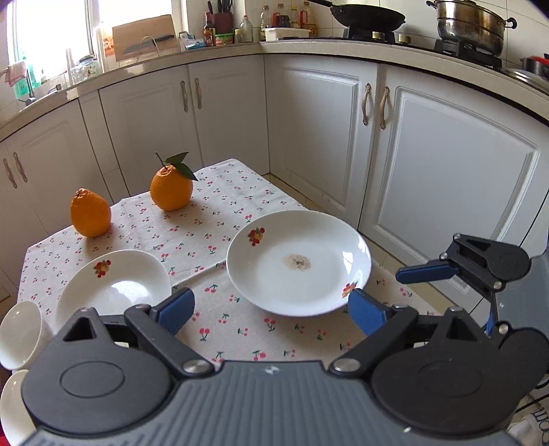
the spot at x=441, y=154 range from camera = 596 mm.
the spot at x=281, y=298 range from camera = 304 mm.
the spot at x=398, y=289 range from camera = 304 mm.
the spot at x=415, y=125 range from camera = 628 mm.
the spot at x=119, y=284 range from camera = 325 mm.
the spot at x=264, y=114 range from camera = 1222 mm.
